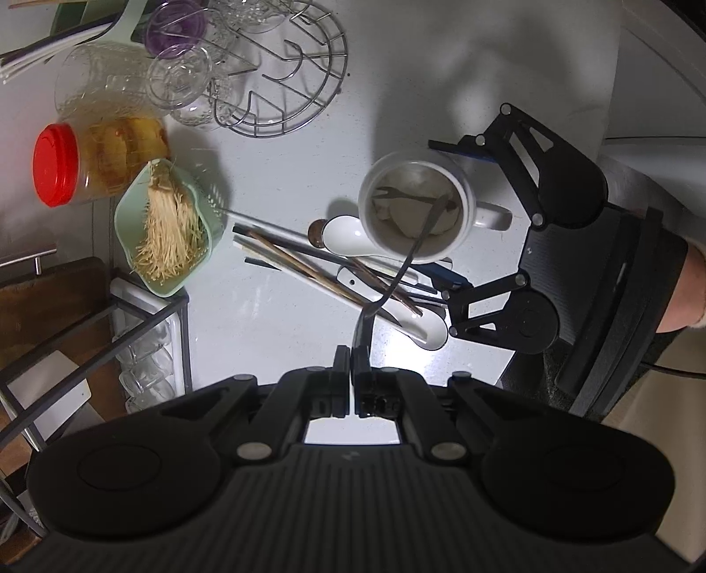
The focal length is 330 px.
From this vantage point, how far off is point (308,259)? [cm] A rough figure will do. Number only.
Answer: 37
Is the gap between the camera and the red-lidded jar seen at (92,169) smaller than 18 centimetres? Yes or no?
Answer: no
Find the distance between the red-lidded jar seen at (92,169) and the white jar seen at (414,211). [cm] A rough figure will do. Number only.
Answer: 32
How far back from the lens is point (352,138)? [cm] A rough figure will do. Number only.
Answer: 32
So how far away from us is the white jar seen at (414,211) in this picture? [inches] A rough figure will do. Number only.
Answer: 9
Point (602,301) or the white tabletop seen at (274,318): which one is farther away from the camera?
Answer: white tabletop seen at (274,318)
